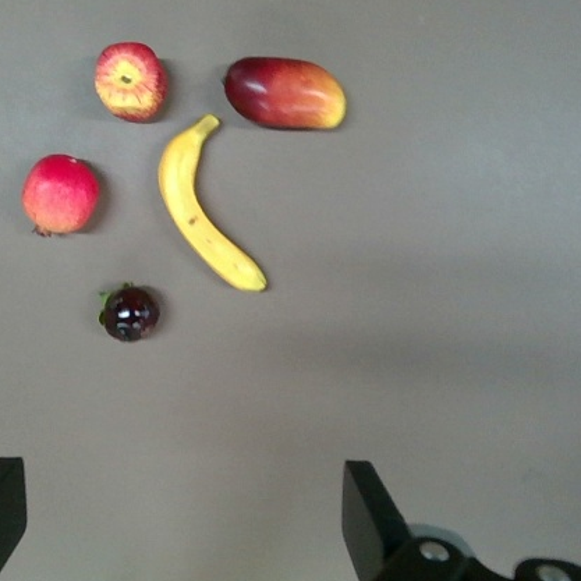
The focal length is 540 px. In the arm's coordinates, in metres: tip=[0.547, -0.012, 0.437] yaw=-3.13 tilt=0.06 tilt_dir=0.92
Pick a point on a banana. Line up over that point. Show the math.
Banana: pixel (180, 159)
Going straight down, the gripper lands at: (224, 285)
Offset right in the picture ≈ -0.041 m
Offset up in the picture ≈ 0.134 m
Picture right, in the arm's axes = (cos(yaw), sin(yaw)) = (cos(-3.13), sin(-3.13)) = (-1.000, -0.012)
Picture up, in the arm's axes = (-sin(yaw), cos(yaw)) = (0.012, -1.000)
Move = offset right * picture right + offset up * picture up = -0.041 * (-1.000, -0.012) + 0.134 * (0.012, -1.000) = (0.043, -0.134) m
Goal = tip + move = (0.547, -0.012) + (0.043, -0.134) = (0.590, -0.146) m
Distance to move = sqrt(0.043^2 + (-0.134)^2) = 0.141 m
Lined up before moving (within 0.02 m)? 0.141 >= 0.02, so no
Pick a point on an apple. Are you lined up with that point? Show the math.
Apple: pixel (131, 75)
Going straight down, the gripper lands at: (224, 285)
Offset right in the picture ≈ -0.082 m
Offset up in the picture ≈ 0.211 m
Picture right, in the arm's axes = (cos(yaw), sin(yaw)) = (cos(-3.13), sin(-3.13)) = (-1.000, -0.012)
Picture up, in the arm's axes = (-sin(yaw), cos(yaw)) = (0.012, -1.000)
Move = offset right * picture right + offset up * picture up = -0.082 * (-1.000, -0.012) + 0.211 * (0.012, -1.000) = (0.085, -0.210) m
Goal = tip + move = (0.547, -0.012) + (0.085, -0.210) = (0.632, -0.222) m
Distance to move = sqrt(0.085^2 + (-0.210)^2) = 0.227 m
Lined up (within 0.02 m)? 0.227 >= 0.02, so no
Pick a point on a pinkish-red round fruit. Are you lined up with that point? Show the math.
Pinkish-red round fruit: pixel (60, 194)
Going straight down, the gripper lands at: (224, 285)
Offset right in the picture ≈ -0.156 m
Offset up in the picture ≈ 0.102 m
Picture right, in the arm's axes = (cos(yaw), sin(yaw)) = (cos(-3.13), sin(-3.13)) = (-1.000, -0.012)
Picture up, in the arm's axes = (-sin(yaw), cos(yaw)) = (0.012, -1.000)
Move = offset right * picture right + offset up * picture up = -0.156 * (-1.000, -0.012) + 0.102 * (0.012, -1.000) = (0.157, -0.100) m
Goal = tip + move = (0.547, -0.012) + (0.157, -0.100) = (0.704, -0.112) m
Distance to move = sqrt(0.157^2 + (-0.100)^2) = 0.186 m
Lined up (within 0.02 m)? 0.186 >= 0.02, so no
